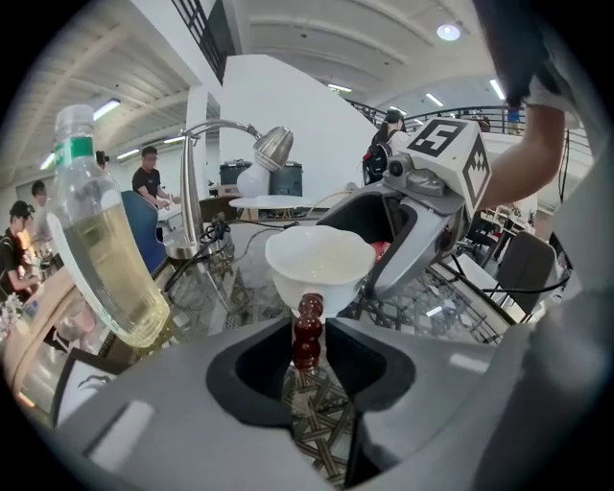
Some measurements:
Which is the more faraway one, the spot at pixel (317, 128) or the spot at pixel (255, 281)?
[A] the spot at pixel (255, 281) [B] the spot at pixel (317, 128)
B
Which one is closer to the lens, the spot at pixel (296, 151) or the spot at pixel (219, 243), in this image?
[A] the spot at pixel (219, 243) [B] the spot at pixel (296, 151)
A
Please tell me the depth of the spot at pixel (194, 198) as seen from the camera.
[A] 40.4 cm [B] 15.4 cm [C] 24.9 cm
C
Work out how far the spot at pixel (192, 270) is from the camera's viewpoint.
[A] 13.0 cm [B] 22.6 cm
B
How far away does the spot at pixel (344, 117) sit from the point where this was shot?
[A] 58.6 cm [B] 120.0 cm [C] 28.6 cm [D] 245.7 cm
D
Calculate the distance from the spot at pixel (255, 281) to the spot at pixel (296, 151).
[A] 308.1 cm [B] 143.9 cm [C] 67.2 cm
A
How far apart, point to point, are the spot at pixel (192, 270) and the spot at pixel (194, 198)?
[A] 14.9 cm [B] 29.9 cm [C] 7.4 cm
A
